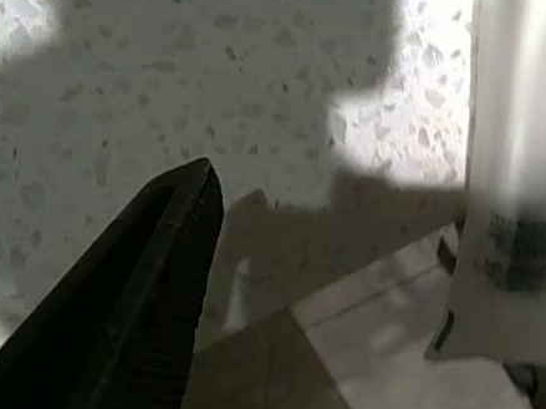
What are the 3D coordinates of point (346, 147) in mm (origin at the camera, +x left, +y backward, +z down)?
(-17, -179, -13)

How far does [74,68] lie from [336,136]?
0.06m

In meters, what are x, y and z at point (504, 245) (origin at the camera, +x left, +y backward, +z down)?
(-0.050, -0.170, 0.009)

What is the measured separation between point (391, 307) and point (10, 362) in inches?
44.98

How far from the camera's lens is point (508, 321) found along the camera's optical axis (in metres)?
0.18

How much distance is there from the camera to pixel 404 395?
1.25 m

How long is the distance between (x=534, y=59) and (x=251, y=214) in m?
0.07

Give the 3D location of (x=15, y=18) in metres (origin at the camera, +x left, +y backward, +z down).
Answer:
(0.050, -0.174, -0.037)

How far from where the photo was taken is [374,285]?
3.890 feet

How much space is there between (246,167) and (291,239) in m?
0.02

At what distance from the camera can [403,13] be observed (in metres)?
0.17

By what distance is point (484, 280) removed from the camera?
0.17m

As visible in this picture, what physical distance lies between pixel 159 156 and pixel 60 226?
2.8cm

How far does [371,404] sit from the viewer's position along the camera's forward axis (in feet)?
4.13

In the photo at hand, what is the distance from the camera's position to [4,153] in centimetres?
18.3

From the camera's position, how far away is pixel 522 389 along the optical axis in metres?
1.24

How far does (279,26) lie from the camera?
171 millimetres
